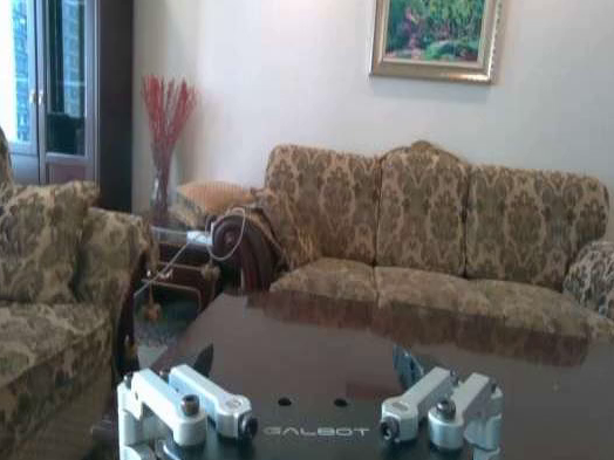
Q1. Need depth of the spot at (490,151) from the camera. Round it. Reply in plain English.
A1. In camera coordinates, the spot at (490,151) has a depth of 2.6 metres.

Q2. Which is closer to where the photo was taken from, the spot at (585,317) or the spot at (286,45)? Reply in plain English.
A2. In the comparison between the spot at (585,317) and the spot at (286,45), the closer to the camera is the spot at (585,317).

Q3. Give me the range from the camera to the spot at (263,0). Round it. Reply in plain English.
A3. The depth of the spot at (263,0) is 2.7 metres.

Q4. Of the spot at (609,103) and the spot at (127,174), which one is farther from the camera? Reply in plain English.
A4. Comparing how far the spot at (127,174) and the spot at (609,103) are from the camera, the farther is the spot at (127,174).

